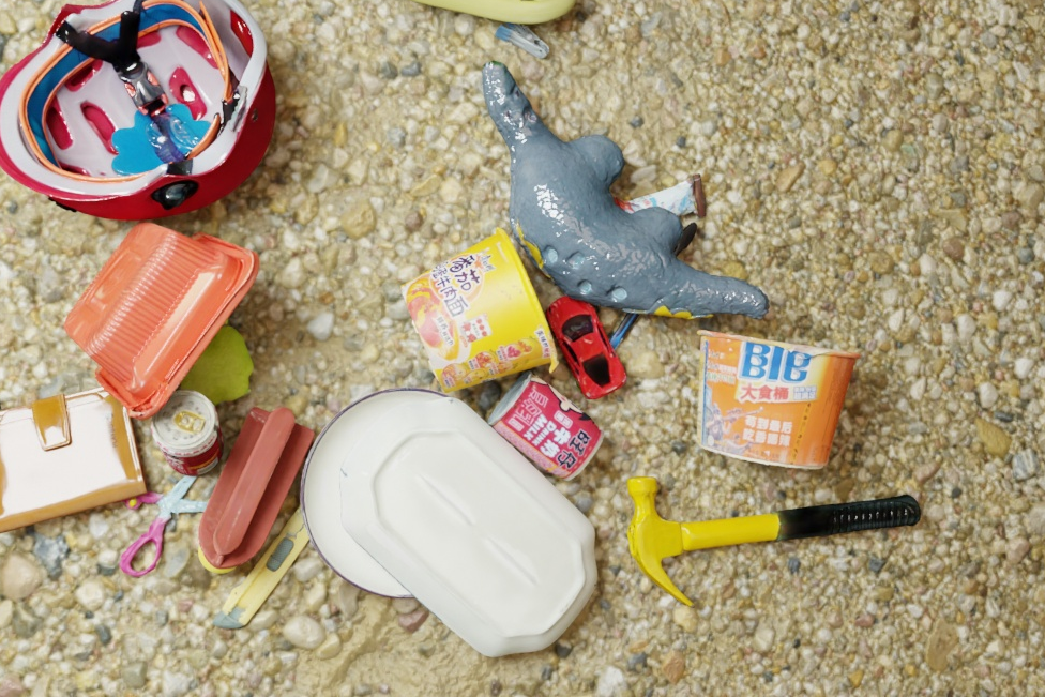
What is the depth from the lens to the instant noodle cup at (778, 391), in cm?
93.3
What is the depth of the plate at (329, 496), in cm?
91.4
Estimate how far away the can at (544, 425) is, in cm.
93.1
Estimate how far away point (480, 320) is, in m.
0.85
